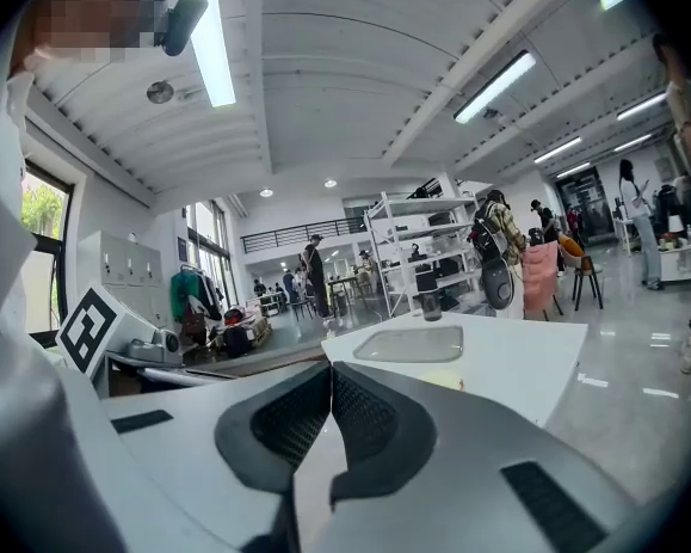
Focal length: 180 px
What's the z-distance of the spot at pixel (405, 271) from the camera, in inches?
Somewhere near 86.0in.
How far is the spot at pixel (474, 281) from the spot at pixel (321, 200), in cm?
About 442.7cm, straight-line.
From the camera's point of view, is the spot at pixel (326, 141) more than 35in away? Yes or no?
yes
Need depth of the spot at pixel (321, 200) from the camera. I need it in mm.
5061mm.
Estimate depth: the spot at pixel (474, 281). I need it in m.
It's roughly 3.136m from the lens.
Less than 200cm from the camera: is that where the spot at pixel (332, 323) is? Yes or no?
no
